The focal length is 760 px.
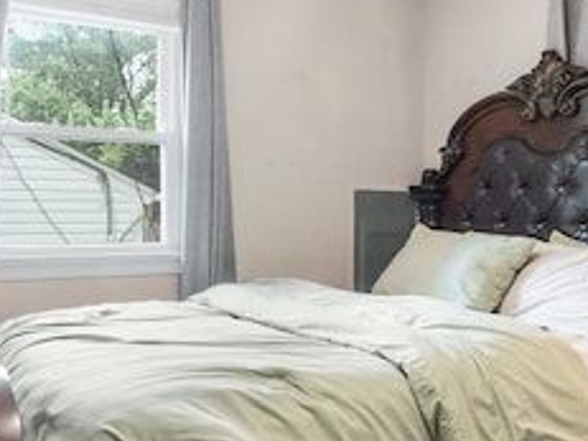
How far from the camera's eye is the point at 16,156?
10.7ft

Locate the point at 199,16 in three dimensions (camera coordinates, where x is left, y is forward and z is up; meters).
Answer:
(0.40, 3.39, 0.89)

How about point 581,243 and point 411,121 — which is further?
point 411,121

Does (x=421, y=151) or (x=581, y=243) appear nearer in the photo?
(x=581, y=243)

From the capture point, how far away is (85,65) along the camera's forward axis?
3415mm

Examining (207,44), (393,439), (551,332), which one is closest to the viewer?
(393,439)

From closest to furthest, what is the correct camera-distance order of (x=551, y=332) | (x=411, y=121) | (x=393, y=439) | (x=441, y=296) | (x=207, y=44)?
(x=393, y=439) < (x=551, y=332) < (x=441, y=296) < (x=207, y=44) < (x=411, y=121)

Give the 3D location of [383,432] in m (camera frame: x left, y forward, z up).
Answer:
(-0.19, 1.60, -0.45)

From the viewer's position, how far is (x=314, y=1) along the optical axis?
3785 millimetres

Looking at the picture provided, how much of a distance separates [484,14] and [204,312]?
6.87ft

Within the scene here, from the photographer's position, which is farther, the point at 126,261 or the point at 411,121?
the point at 411,121

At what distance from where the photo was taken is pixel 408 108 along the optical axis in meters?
4.05

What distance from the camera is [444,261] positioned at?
302 centimetres

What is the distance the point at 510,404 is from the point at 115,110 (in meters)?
2.33

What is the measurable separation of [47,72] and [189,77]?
1.95 ft

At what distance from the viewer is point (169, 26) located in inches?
136

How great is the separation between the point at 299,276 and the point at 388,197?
65cm

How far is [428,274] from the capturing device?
9.98 feet

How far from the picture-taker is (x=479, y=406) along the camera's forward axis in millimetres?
1705

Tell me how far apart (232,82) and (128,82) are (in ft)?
1.53

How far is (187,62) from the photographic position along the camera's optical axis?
3392 millimetres

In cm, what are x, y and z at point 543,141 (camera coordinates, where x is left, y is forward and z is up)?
(-106, 315, 33)

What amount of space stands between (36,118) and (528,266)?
6.93 feet
